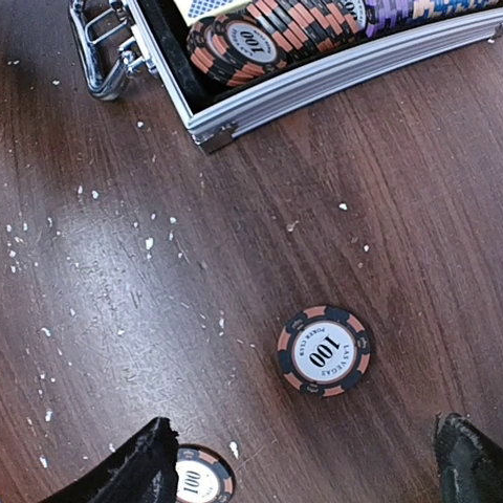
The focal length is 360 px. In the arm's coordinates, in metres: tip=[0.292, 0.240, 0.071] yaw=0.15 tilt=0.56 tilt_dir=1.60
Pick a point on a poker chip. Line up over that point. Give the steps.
Poker chip: pixel (323, 343)
Spot straight below the gripper: (297, 392)
Offset right in the image ≈ 0.011 m
Offset up in the image ≈ 0.022 m
Image right, in the arm's axes = (cos(yaw), sin(yaw)) = (cos(0.15), sin(0.15)) = (0.989, 0.149)
Image up, in the arm's axes = (-sin(yaw), cos(yaw)) = (-0.149, 0.989)
Move = offset right × image right + offset up × image up = 0.011 × (0.989, 0.149) + 0.022 × (-0.149, 0.989) = (0.008, 0.023) m
Target = tip + move = (0.292, 0.240) + (0.008, 0.023) = (0.300, 0.263) m
Distance to move = √(0.008² + 0.023²) = 0.024 m
Lined up to begin with (within 0.02 m)? 0.024 ≥ 0.02, so no
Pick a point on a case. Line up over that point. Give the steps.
Case: pixel (216, 114)
Spot straight below the gripper: (297, 392)
Offset right in the image ≈ -0.031 m
Offset up in the image ≈ 0.110 m
Image right, in the arm's axes = (cos(yaw), sin(yaw)) = (cos(0.15), sin(0.15)) = (0.989, 0.149)
Image up, in the arm's axes = (-sin(yaw), cos(yaw)) = (-0.149, 0.989)
Move = offset right × image right + offset up × image up = -0.031 × (0.989, 0.149) + 0.110 × (-0.149, 0.989) = (-0.047, 0.104) m
Target = tip + move = (0.292, 0.240) + (-0.047, 0.104) = (0.245, 0.344) m
Distance to move = √((-0.047)² + 0.104²) = 0.114 m
Lined up to begin with (within 0.02 m)? 0.114 ≥ 0.02, so no
